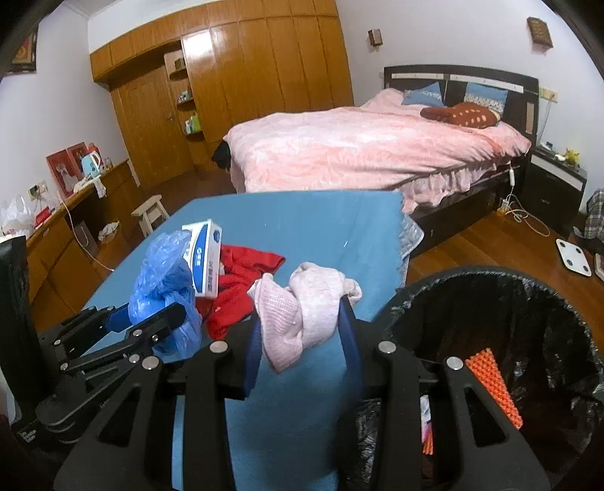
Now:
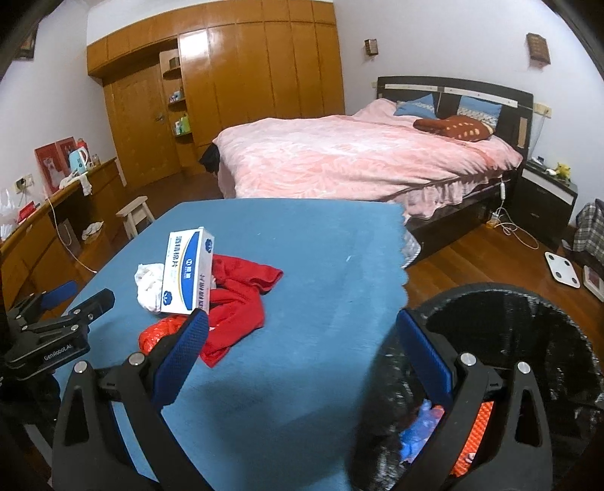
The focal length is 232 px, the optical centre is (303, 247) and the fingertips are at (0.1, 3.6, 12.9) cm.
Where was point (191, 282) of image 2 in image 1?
[201, 268]
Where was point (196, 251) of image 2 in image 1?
[205, 241]
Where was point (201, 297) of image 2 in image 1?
[210, 281]
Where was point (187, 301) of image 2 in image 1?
[197, 285]
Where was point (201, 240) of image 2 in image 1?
[209, 231]
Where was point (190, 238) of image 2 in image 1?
[200, 230]
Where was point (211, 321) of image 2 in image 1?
[218, 302]
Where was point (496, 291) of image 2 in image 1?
[488, 274]
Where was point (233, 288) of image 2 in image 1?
[239, 273]
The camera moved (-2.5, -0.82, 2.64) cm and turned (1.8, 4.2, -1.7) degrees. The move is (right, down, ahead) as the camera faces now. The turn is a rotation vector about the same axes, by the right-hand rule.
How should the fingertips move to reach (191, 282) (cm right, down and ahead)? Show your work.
Same point in image 1: (201, 268)
Lens distortion: too large to triangulate
Estimated depth ≈ 23.8 cm
Right of the camera ≈ -12.6 cm
Down from the camera ≈ 3.9 cm
From the fingertips = (right, down, depth) - fingertips = (-12.6, 3.9, 23.8) - (0.1, 3.6, 12.9) = (-12.7, 0.3, 10.9) cm
Would closing now pinch that exact spot? no
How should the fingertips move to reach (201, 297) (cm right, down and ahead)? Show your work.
Same point in image 1: (210, 281)
Lens distortion: too large to triangulate
Estimated depth ≈ 24.2 cm
Right of the camera ≈ -11.6 cm
Down from the camera ≈ 5.7 cm
From the fingertips = (right, down, depth) - fingertips = (-11.6, 5.7, 24.2) - (0.1, 3.6, 12.9) = (-11.7, 2.1, 11.3) cm
Would closing now pinch that exact spot? no
